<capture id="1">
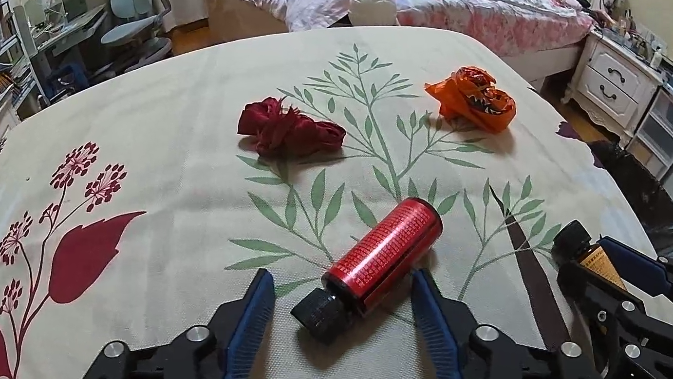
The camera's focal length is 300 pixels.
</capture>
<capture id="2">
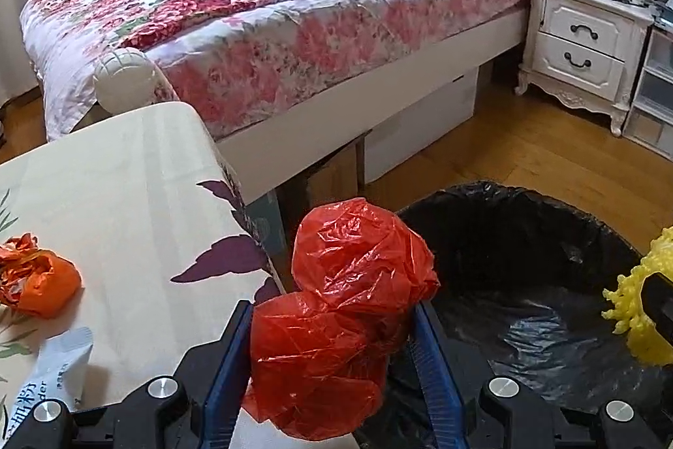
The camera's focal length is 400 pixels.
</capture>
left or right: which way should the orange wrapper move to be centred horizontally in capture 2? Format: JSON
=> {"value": "right"}
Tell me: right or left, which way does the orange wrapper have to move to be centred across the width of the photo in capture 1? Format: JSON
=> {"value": "left"}
